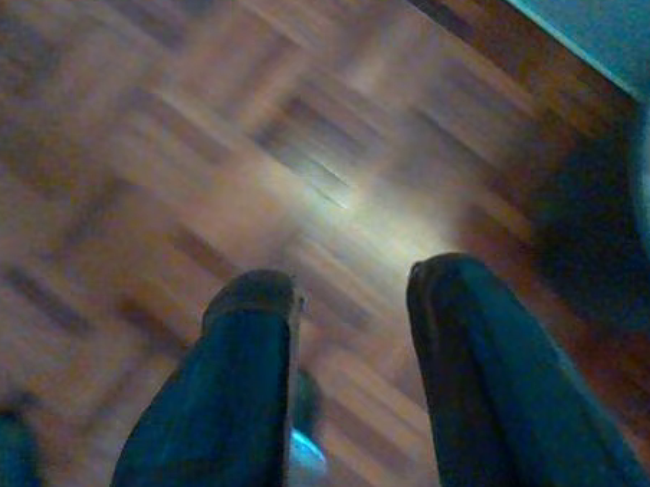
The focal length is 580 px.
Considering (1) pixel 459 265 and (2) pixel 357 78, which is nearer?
(1) pixel 459 265

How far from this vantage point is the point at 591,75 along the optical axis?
0.727 m

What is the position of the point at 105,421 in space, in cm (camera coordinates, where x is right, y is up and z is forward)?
(-25.0, -20.3, 66.0)

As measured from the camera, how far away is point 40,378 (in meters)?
0.655

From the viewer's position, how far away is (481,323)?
0.072 metres

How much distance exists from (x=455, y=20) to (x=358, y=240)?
299 mm

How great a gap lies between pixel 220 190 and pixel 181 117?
0.099 metres

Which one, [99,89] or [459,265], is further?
[99,89]

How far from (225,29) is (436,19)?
0.259 m

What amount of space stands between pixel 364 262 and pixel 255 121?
0.213 m

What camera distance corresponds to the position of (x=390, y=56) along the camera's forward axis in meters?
0.710

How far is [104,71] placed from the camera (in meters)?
0.685

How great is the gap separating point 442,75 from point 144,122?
1.191ft

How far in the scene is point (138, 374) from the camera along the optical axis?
663mm

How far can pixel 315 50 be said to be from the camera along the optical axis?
2.321 ft

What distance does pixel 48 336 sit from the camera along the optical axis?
659mm

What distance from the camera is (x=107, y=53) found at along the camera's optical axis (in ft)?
2.254

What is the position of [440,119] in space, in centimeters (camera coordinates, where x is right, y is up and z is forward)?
(14.0, 15.1, 70.4)

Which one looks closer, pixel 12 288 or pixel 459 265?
pixel 459 265

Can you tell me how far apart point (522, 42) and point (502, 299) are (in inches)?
28.37

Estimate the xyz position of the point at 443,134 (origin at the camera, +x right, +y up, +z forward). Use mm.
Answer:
(144, 133, 703)
